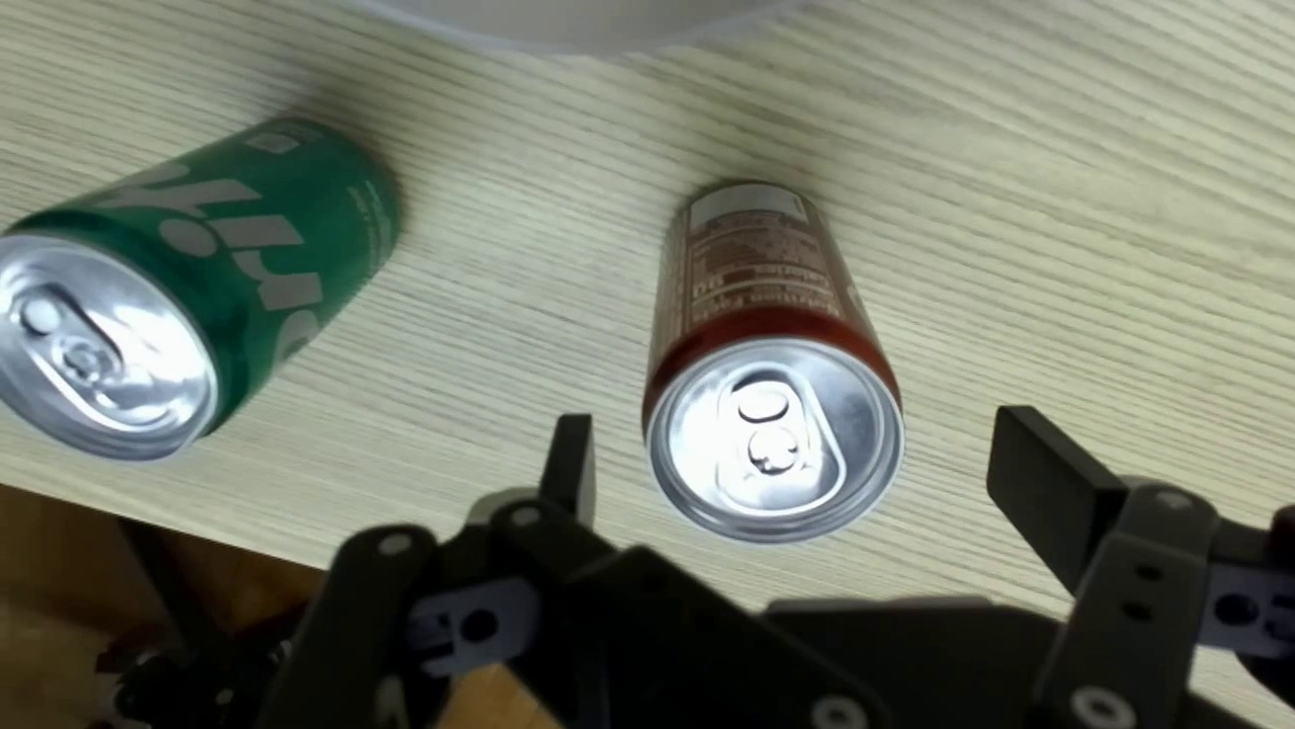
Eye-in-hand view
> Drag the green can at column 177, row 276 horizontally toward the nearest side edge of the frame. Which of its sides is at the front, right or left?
left
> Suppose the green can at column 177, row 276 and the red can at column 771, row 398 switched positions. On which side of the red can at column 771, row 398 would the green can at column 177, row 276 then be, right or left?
right
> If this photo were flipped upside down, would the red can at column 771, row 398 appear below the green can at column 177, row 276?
no
